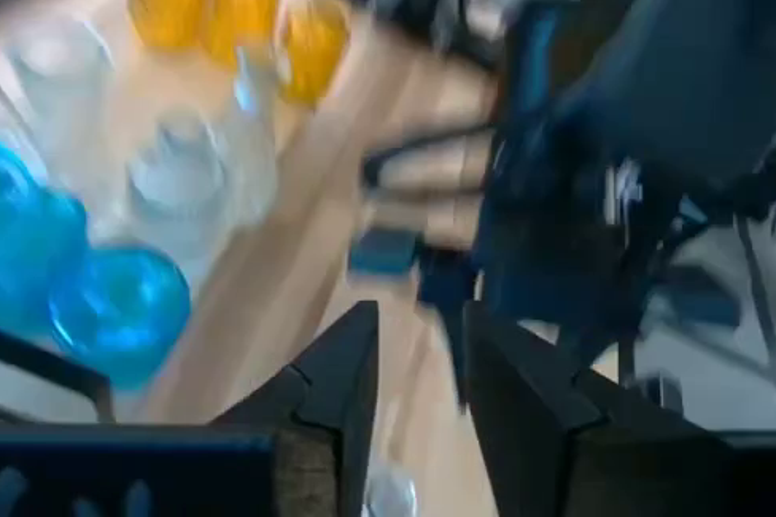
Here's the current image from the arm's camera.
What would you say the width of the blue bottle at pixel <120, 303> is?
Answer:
2.4 in
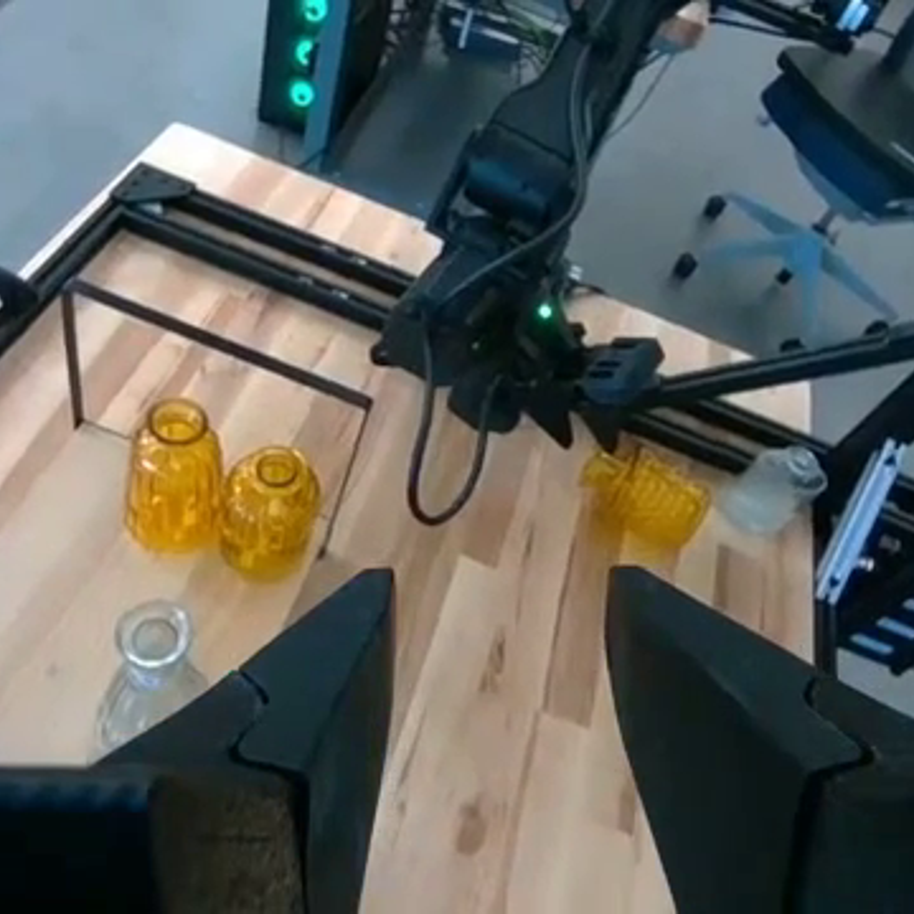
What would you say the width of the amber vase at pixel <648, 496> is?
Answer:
2.6 in
